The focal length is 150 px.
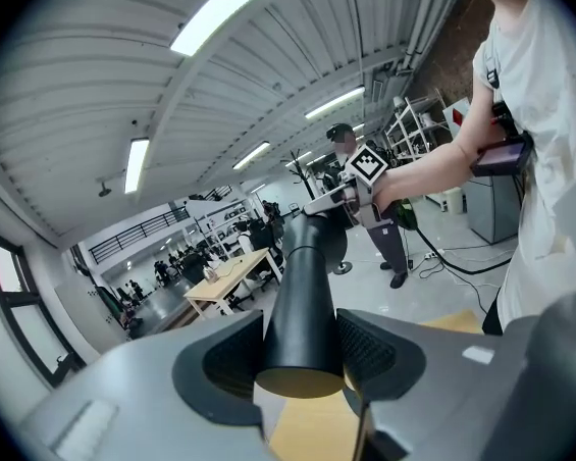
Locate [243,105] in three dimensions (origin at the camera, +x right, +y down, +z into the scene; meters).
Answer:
(-0.723, -1.955, 1.999)

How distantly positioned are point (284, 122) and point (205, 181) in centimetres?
256.0

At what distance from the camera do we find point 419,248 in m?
1.704

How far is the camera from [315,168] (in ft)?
18.674

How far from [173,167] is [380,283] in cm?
399.3

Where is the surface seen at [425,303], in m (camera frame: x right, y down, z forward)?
(1.308, 0.699, 1.066)

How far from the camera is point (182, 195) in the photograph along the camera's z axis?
11.909 ft

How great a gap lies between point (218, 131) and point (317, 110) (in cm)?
182.4

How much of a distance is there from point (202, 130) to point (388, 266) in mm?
3453

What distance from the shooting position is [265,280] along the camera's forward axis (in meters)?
2.748

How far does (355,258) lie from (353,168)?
92.47 inches

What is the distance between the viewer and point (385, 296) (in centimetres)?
141.6

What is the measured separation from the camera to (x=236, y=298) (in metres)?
2.490

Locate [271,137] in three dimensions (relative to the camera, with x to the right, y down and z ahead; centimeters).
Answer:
(-44.3, -242.4, 365.7)

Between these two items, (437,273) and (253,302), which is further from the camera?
(253,302)

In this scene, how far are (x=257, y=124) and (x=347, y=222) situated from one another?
3.267 meters

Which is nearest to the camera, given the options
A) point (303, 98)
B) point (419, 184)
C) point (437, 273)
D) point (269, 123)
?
point (419, 184)

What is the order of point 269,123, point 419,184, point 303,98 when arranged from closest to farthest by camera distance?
1. point 419,184
2. point 303,98
3. point 269,123

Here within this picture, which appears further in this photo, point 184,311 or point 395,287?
point 184,311

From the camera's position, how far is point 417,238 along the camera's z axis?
1911 mm

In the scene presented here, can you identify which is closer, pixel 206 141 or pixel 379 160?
pixel 379 160

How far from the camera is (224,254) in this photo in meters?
3.977

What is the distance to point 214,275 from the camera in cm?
177.4
